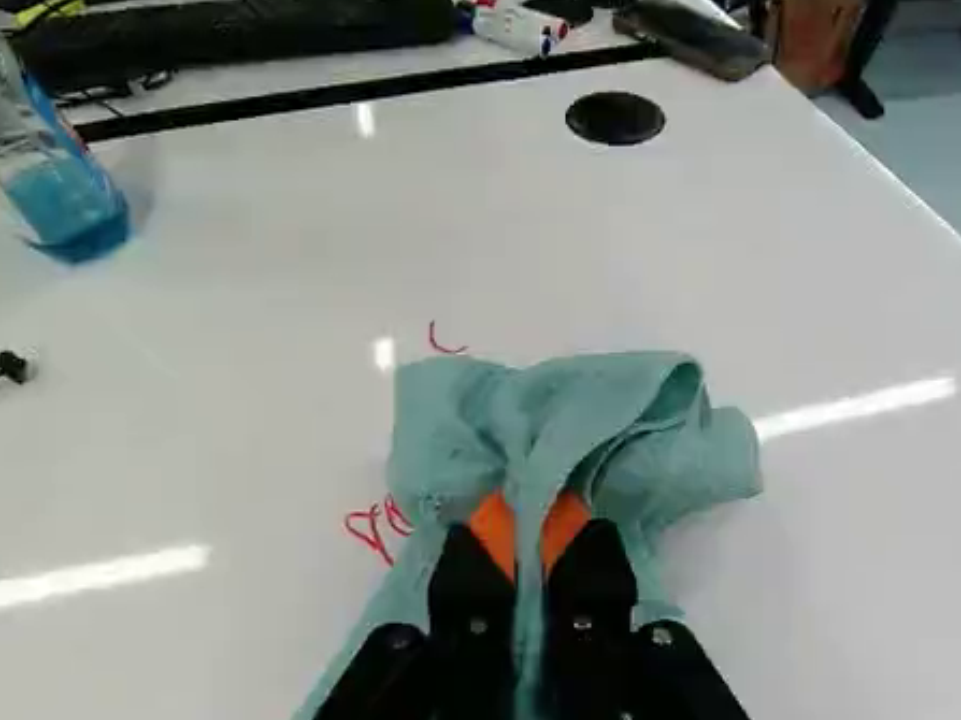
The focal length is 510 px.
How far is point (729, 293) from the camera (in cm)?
34.9
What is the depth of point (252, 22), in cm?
50.4
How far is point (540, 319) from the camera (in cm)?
33.7
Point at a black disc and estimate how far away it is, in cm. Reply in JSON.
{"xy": [613, 119], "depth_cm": 46.6}
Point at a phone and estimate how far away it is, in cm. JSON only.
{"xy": [723, 50], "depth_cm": 51.2}
